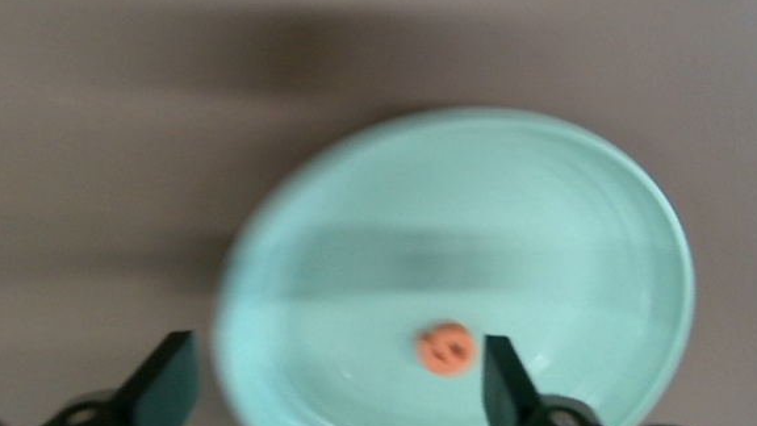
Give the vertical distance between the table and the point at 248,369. It's 21 mm up.
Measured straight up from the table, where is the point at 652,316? It's 17 mm up.
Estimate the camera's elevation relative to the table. It's 197 mm up.
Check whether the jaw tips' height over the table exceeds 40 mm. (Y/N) Y
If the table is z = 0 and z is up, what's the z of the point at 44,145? It's 0 mm up.
